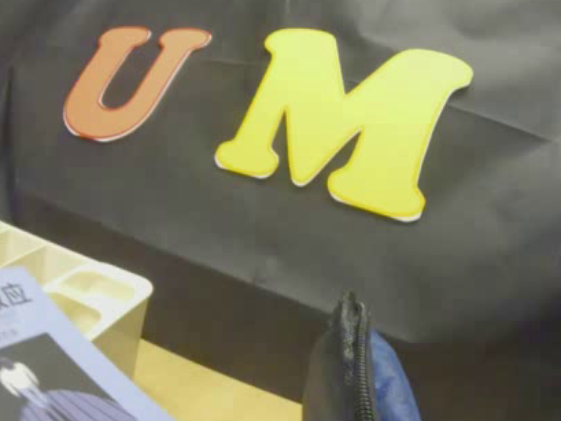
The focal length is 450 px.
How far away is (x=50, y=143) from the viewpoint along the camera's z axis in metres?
0.887

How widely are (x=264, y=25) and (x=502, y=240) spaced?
0.619 meters

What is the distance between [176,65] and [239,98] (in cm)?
17.5

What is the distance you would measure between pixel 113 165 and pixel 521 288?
761 mm

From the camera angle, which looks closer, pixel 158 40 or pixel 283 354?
pixel 283 354

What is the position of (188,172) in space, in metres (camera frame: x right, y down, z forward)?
(-0.164, -0.084, 0.797)

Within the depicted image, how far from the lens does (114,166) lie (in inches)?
33.08

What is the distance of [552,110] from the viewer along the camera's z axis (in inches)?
23.97

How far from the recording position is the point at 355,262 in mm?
677

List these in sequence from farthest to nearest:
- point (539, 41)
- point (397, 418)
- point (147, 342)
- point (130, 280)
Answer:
1. point (147, 342)
2. point (539, 41)
3. point (130, 280)
4. point (397, 418)

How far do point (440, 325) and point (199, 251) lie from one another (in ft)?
1.379

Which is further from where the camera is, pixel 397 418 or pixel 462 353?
pixel 462 353

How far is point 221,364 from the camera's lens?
743 millimetres

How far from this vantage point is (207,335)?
752 millimetres

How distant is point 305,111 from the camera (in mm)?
752

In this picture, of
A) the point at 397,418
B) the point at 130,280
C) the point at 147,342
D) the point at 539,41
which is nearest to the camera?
the point at 397,418

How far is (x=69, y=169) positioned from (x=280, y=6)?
0.535 meters

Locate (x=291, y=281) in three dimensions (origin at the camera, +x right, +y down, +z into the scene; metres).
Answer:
(0.017, 0.125, 0.705)

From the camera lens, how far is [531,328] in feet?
1.847

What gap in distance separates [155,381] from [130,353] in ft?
0.641

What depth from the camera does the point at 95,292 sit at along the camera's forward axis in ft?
1.695

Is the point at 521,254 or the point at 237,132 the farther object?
the point at 237,132

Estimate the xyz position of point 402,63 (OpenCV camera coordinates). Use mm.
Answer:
(183, -290, 711)
